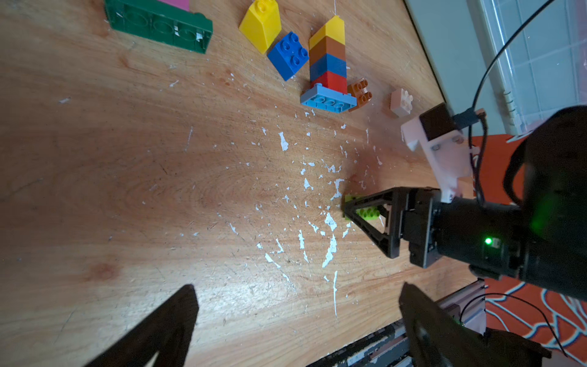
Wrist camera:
Q: Suppose a half-photo thumbnail must include the pale pink brick at pixel (401, 101). Which half, left or right, should it show?
A: right
Q: If you stood beside the camera facing the same way as the lens, which side is the pale pink brick at pixel (401, 101) on, right or left?
A: right
